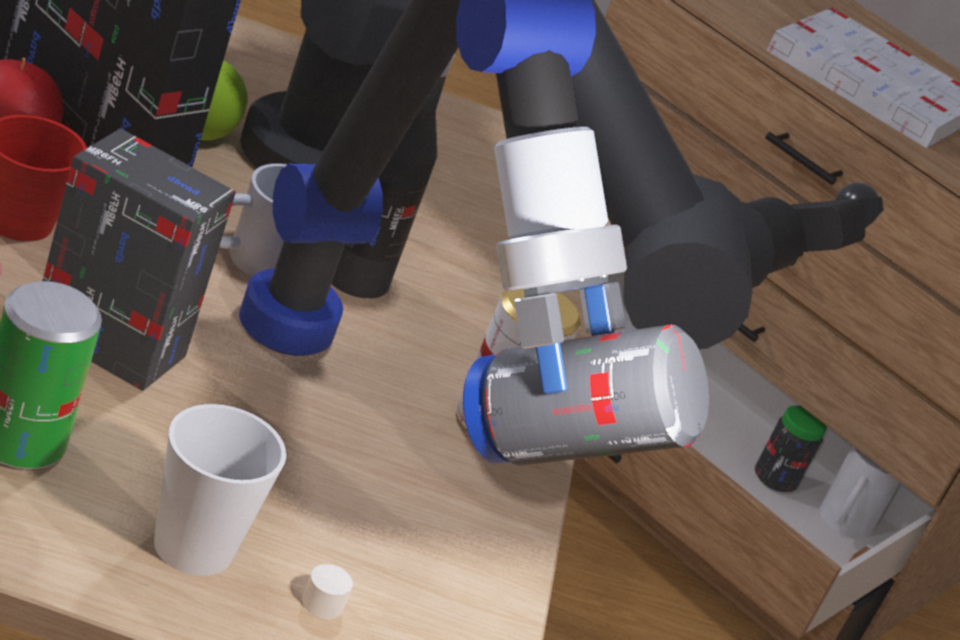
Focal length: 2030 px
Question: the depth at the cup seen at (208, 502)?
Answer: roughly 1.35 meters

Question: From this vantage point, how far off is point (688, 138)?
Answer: roughly 2.64 meters

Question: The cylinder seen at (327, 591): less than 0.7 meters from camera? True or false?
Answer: false

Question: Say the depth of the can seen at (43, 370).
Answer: roughly 1.37 meters

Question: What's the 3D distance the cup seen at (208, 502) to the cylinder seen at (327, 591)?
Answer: roughly 0.11 meters

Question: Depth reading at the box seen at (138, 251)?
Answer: roughly 1.48 meters

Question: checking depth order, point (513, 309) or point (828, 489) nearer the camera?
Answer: point (513, 309)

